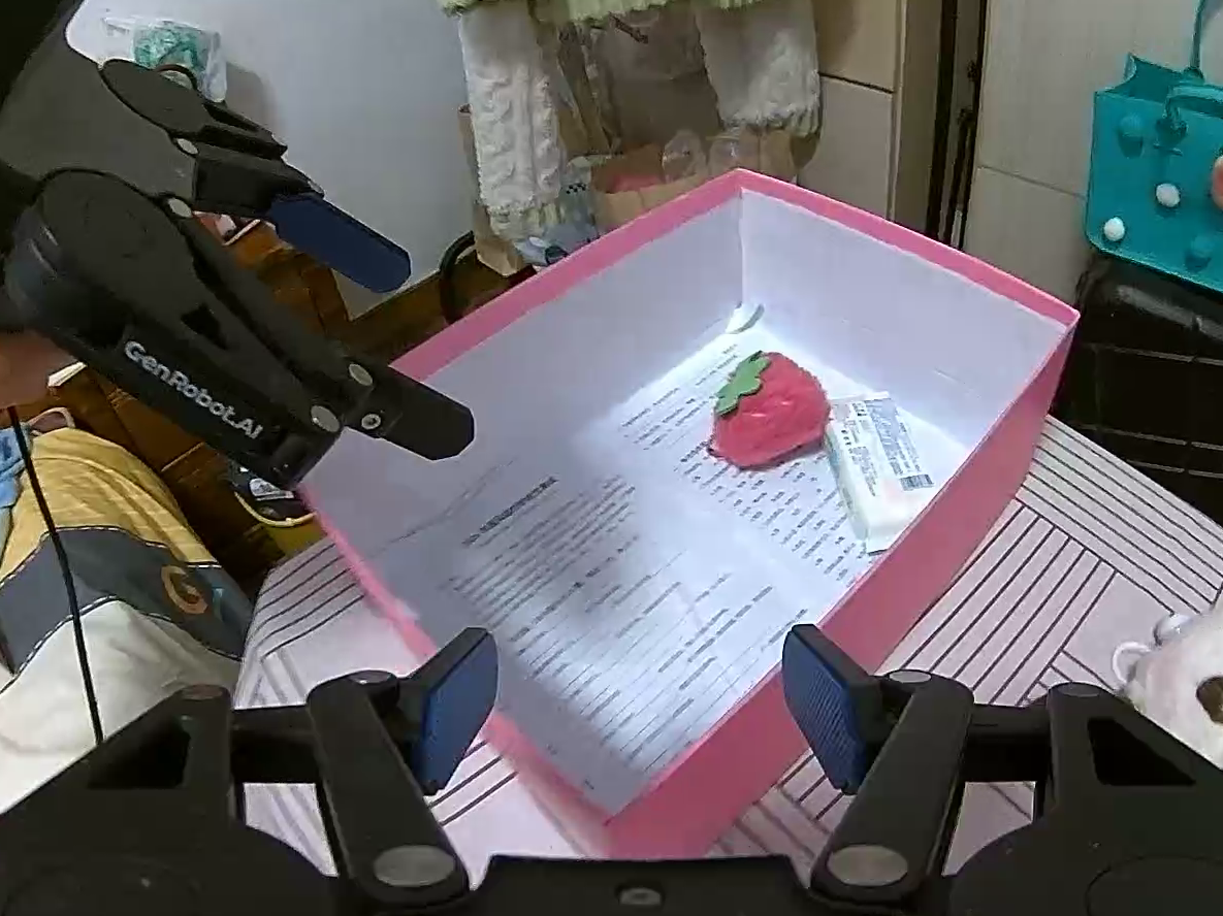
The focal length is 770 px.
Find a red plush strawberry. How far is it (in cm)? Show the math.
Location: (771, 417)
Endpoints: (762, 467), (781, 354)
Span in pixels = sqrt((781 - 762)^2 + (467 - 354)^2) = 115 px
Physical span ≈ 5.9 cm
Distance from the camera = focal length * physical span / span in pixels = 770 * 5.9 / 115 = 39.5 cm
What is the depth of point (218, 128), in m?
0.194
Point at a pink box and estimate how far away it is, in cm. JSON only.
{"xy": [961, 495], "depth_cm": 26.0}
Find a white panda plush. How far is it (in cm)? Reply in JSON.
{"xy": [1218, 690], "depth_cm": 21.8}
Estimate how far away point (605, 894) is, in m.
0.053
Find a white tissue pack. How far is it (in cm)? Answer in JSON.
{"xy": [877, 472], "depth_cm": 35.1}
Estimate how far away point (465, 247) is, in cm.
155.9
